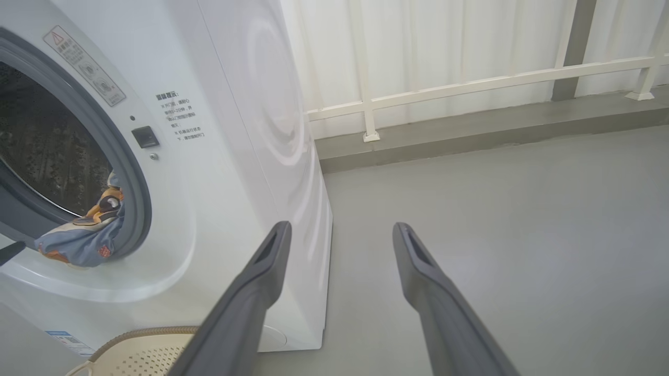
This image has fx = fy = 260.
<question>farther from camera: the point at (403, 332) or the white railing seen at (470, 84)?</question>
<answer>the white railing seen at (470, 84)</answer>
<question>Give an estimate of the distance between the point at (403, 332) and the white railing seen at (470, 84). Measure in inches.</question>
<answer>39.6 inches</answer>
<question>If you measured from the camera, would the point at (164, 82) or the point at (442, 75) be closer?</question>
<answer>the point at (164, 82)</answer>
